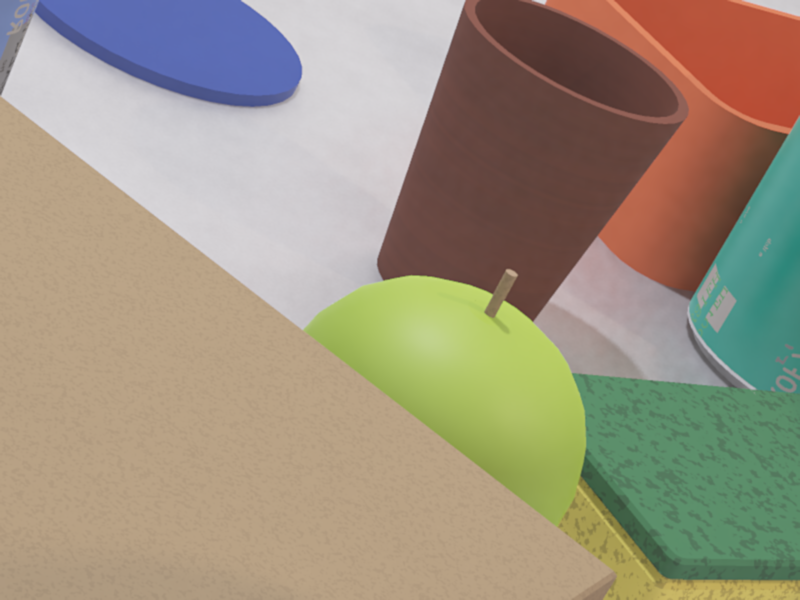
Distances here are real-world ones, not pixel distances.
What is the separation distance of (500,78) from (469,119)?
15 millimetres

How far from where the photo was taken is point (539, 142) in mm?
511

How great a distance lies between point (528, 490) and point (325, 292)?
14.4 centimetres

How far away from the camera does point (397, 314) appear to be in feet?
1.33

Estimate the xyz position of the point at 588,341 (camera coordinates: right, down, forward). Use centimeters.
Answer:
(5.3, 1.2, 57.7)

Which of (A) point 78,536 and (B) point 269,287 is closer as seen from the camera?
(A) point 78,536

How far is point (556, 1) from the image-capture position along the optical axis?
678 mm

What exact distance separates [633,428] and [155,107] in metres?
0.18

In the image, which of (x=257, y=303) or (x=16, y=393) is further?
(x=257, y=303)

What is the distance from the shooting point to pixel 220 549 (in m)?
0.31

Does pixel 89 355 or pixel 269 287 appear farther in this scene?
pixel 269 287

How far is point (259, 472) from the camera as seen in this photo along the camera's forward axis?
33.6 cm

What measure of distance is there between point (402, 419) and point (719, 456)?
0.14 m

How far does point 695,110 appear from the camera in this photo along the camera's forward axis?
0.62 metres

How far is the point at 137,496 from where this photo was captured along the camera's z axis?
0.32 m

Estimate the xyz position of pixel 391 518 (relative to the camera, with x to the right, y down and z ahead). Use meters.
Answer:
(-0.001, 0.036, 0.342)

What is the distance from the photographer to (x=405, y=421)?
372 millimetres

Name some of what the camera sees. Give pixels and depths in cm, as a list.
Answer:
- cup (526, 151): 51.3 cm
